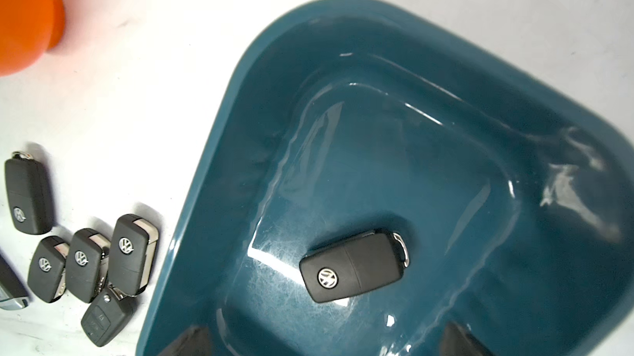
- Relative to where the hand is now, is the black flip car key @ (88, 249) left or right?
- Left
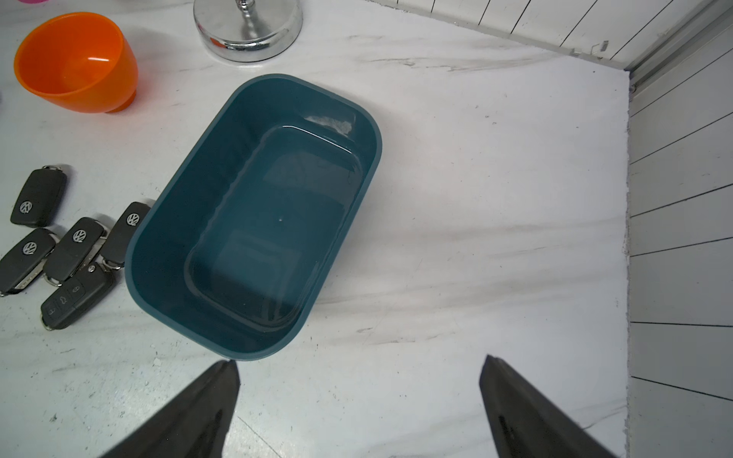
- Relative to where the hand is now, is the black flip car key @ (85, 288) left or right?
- Left
